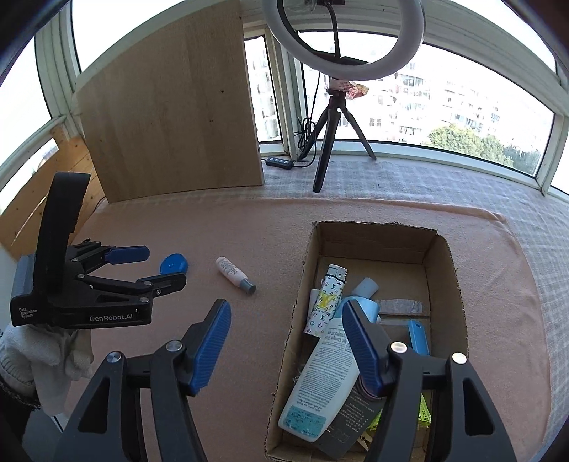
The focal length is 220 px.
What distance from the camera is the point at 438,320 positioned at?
199 mm

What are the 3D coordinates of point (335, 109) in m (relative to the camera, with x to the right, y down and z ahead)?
(0.091, -0.253, 0.339)

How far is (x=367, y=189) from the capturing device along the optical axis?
1.294 ft

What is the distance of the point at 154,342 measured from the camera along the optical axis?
0.248 metres

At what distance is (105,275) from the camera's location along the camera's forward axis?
0.342 metres

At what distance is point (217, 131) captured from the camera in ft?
1.230

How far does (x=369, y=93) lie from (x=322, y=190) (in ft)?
0.935

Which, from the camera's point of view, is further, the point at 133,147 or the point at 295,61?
the point at 133,147

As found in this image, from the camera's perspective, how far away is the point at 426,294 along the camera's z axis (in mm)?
236

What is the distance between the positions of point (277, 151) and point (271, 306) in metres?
0.394

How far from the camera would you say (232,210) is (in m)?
0.400

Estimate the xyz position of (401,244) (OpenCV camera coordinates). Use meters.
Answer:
(0.150, -0.003, 0.256)

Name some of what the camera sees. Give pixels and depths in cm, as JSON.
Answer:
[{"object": "patterned lighter", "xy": [329, 299], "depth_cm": 22.0}, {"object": "blue tube", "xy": [418, 336], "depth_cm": 19.0}, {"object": "big white bottle", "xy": [320, 377], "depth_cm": 15.4}]

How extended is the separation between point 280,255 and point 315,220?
0.285 feet

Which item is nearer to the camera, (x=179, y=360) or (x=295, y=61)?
(x=179, y=360)

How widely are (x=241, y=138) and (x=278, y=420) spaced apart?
17.07 inches

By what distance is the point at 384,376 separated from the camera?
61mm
